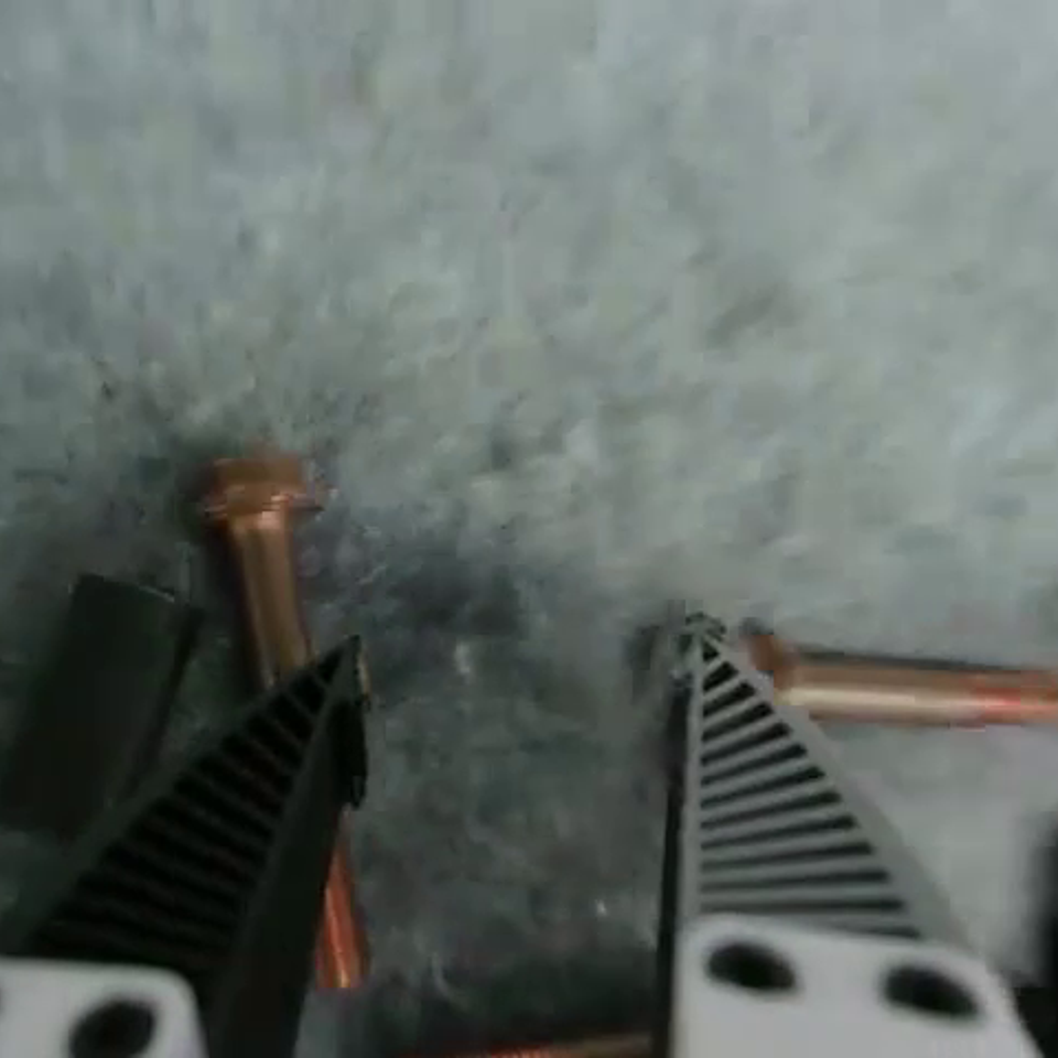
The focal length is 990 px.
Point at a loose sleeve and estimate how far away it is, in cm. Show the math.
Position in the image: (102, 702)
Opposite edges: (49, 839), (143, 587)
Apparent size = sqrt((143 - 49)**2 + (839 - 587)**2) = 269 px
True size ~ 3.3 cm
Distance = focal length * true size / apparent size = 990 * 3.3 / 269 = 12.1 cm
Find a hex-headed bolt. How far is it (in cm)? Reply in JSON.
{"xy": [263, 574], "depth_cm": 13.9}
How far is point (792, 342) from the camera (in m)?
0.18
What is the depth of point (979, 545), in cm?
17.8
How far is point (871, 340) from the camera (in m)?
0.19
